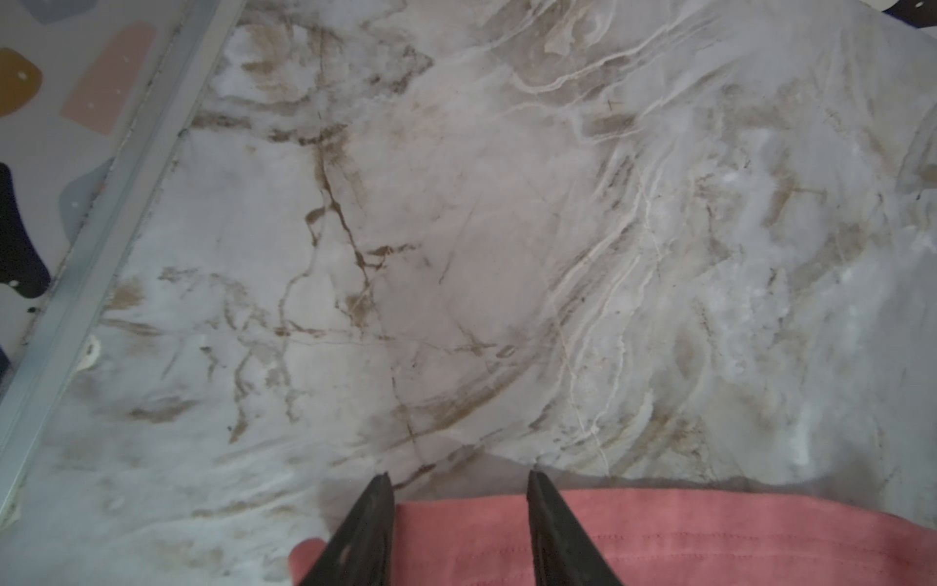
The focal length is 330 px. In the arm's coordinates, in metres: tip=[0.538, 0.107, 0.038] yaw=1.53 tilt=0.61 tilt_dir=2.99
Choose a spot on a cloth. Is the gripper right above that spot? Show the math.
Cloth: pixel (665, 535)
Where the gripper would land: (454, 468)
Offset right in the picture ~ 0.077 m
Offset up in the picture ~ -0.023 m
Picture right, in the arm's axes = (cos(yaw), sin(yaw)) = (cos(1.53), sin(1.53)) = (0.041, 0.999)
Picture up, in the arm's axes = (-sin(yaw), cos(yaw)) = (-0.999, 0.041)
Move = offset right * picture right + offset up * picture up = 0.077 * (0.041, 0.999) + (-0.023) * (-0.999, 0.041) = (0.026, 0.076) m
Goal = tip + move = (0.538, 0.107) + (0.026, 0.076) = (0.564, 0.183) m
Length of the move = sqrt(0.026**2 + 0.076**2) = 0.080 m
Lined up (within 0.02 m)? 0.080 >= 0.02, so no
